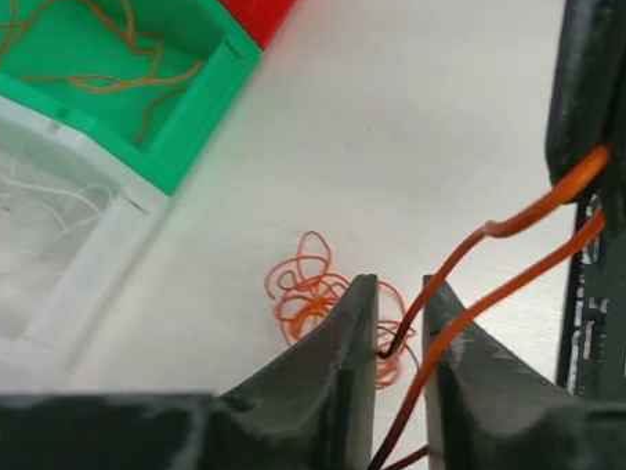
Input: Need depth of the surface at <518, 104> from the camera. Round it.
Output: 44 centimetres.
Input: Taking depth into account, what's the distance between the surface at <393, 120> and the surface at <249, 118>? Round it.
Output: 10 centimetres.
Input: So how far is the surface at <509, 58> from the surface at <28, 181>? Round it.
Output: 35 centimetres.
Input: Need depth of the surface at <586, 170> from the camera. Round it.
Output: 6 centimetres.
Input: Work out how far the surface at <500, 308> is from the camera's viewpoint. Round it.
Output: 39 centimetres.
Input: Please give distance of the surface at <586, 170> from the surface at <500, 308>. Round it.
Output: 35 centimetres.
